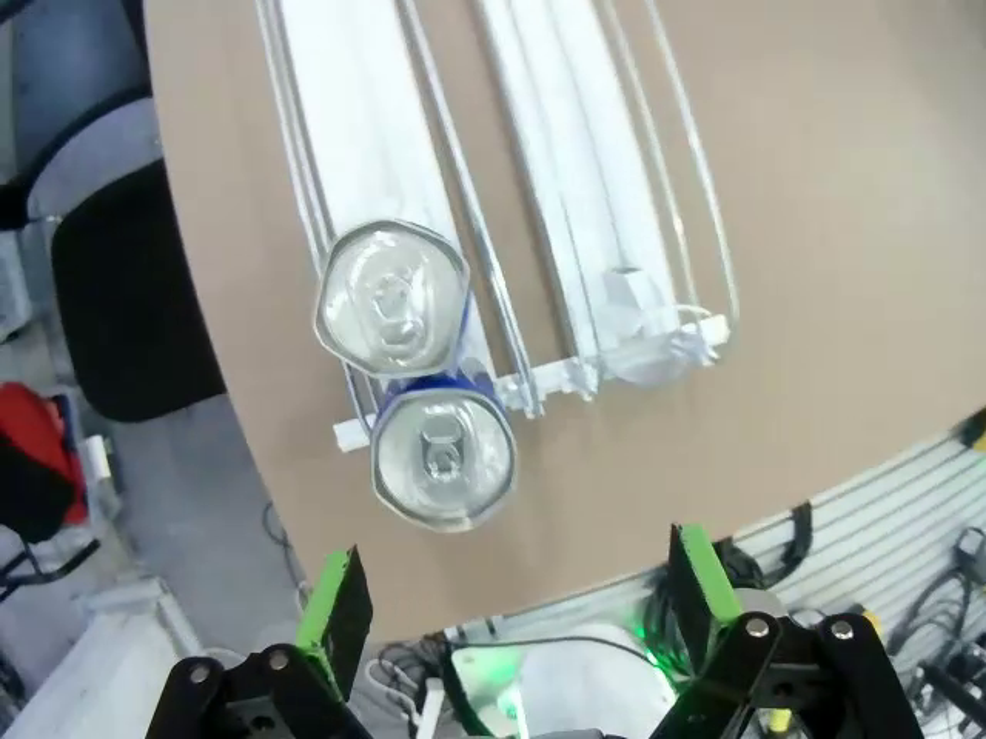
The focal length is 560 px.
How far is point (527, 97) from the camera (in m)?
0.29
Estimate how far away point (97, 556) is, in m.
1.24
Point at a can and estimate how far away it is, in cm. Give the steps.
Position in the image: (392, 304)
Edge pixels: (377, 378), (408, 224)
Apparent span = sqrt((408 - 377)^2 + (378 - 224)^2) = 157 px
True span ≈ 5.0 cm
Depth = focal length * true span / apparent span = 560 * 5.0 / 157 = 17.8 cm
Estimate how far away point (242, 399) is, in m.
0.31
